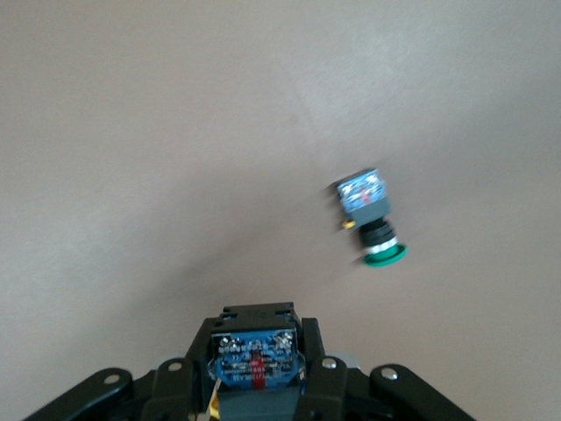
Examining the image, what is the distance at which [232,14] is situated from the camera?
0.268m

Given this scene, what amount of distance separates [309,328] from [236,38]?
0.233m

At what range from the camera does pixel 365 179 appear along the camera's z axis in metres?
0.267

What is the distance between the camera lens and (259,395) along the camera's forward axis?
0.124 meters

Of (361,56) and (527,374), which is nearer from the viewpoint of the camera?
(361,56)

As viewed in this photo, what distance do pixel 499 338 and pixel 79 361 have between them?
40.2 cm

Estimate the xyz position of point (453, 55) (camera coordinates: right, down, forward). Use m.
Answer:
(0.139, -0.127, 0.274)

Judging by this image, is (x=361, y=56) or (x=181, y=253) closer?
(x=361, y=56)

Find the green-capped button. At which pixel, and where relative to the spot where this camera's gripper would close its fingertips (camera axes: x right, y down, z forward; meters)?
(377, 231), offset (0.088, -0.043, 0.112)

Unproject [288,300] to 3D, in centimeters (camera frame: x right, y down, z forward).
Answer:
(0.6, 8.1, 31.2)

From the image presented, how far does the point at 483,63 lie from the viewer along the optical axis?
27.5 cm

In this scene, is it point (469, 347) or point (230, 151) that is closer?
point (230, 151)

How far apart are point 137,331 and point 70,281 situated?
2.99 inches

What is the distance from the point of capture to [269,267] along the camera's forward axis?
12.06 inches

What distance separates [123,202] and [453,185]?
0.288 m

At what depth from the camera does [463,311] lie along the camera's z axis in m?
0.314

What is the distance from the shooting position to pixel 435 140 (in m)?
0.286

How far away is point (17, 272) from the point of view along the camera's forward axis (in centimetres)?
30.7
